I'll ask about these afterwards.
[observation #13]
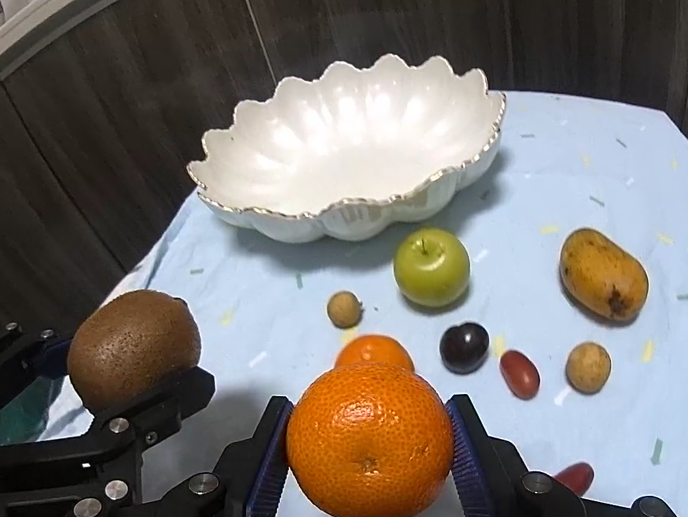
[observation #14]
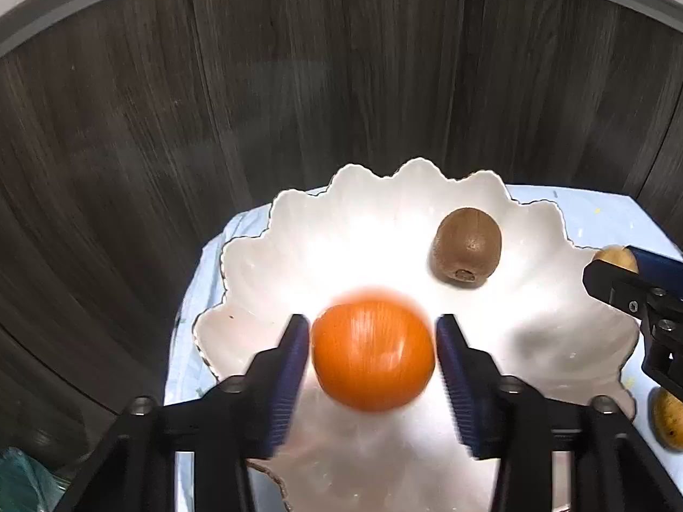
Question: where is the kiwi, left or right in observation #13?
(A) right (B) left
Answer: B

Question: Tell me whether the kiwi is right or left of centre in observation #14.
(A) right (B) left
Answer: A

